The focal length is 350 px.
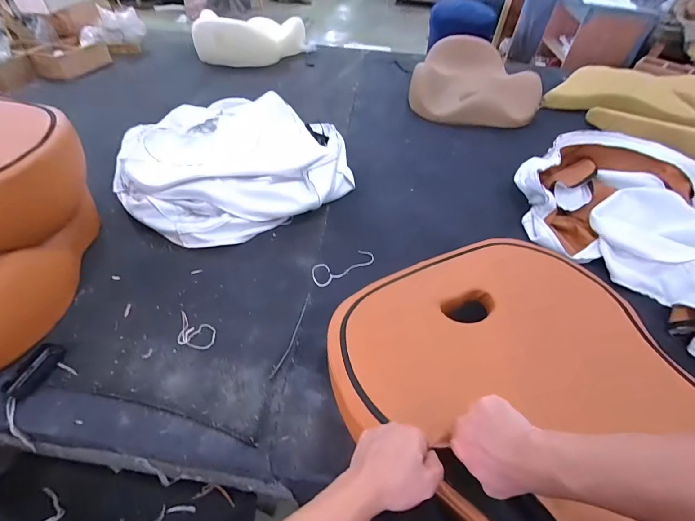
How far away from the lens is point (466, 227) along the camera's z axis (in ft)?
3.544

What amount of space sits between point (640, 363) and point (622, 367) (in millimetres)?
34

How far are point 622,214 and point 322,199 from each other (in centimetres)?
86.6

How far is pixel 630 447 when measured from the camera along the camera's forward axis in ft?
1.016

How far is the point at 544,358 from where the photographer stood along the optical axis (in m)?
0.743

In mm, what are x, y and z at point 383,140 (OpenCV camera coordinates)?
(153, -511, 1481)

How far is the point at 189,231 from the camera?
3.002 feet

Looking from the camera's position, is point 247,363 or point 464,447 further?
point 247,363

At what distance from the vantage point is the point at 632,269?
2.925 ft

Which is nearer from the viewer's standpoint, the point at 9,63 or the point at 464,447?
the point at 464,447

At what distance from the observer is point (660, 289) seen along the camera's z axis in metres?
0.842

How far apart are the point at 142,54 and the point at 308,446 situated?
2.343 metres

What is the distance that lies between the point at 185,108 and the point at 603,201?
135.7 cm

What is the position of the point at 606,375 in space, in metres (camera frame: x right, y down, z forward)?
(0.476, 0.211, 0.637)

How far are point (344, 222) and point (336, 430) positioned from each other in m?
0.589

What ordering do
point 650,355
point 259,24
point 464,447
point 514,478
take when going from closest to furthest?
1. point 514,478
2. point 464,447
3. point 650,355
4. point 259,24

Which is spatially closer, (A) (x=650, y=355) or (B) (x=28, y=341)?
(A) (x=650, y=355)

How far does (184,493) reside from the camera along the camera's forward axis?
0.794 metres

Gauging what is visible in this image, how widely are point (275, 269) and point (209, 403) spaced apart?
35.7 centimetres

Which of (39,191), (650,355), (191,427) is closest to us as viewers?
(650,355)

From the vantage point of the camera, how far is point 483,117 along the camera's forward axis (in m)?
1.627

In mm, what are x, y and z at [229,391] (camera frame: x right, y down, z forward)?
(-237, 263, 694)

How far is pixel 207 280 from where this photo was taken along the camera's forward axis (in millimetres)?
871
